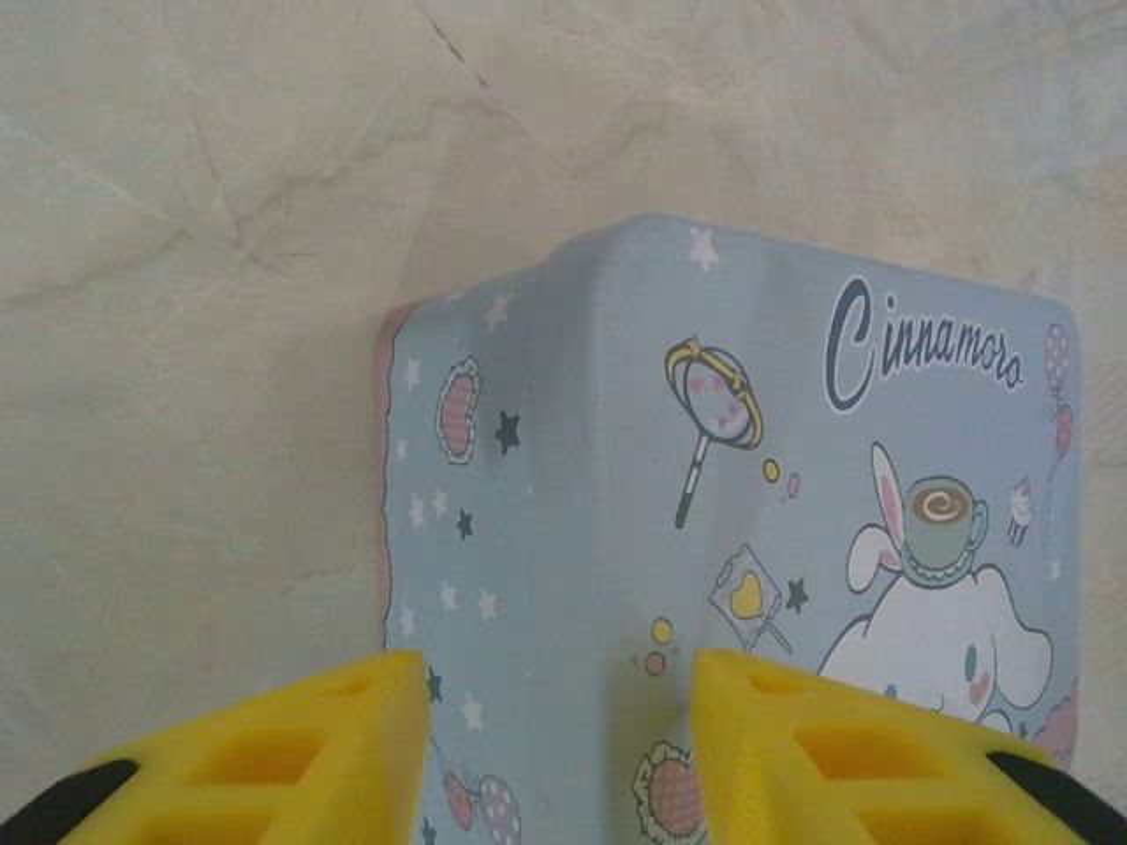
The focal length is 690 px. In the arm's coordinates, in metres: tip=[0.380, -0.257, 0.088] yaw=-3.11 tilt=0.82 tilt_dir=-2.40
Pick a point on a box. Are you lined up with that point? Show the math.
Box: pixel (740, 530)
Going straight down, the gripper lands at: (559, 686)
Offset right in the picture ≈ 0.027 m
Offset up in the picture ≈ 0.019 m
Picture right, in the arm's axes = (cos(yaw), sin(yaw)) = (cos(-3.11), sin(-3.11)) = (-1.000, -0.032)
Picture up, in the arm's axes = (-sin(yaw), cos(yaw)) = (0.032, -1.000)
Move = offset right × picture right + offset up × picture up = 0.027 × (-1.000, -0.032) + 0.019 × (0.032, -1.000) = (-0.026, -0.020) m
New position = tip + move = (0.380, -0.257) + (-0.026, -0.020) = (0.354, -0.277) m
Distance to move = √((-0.026)² + (-0.020)²) = 0.033 m
Lined up (within 0.02 m)? 0.033 ≥ 0.02, so no
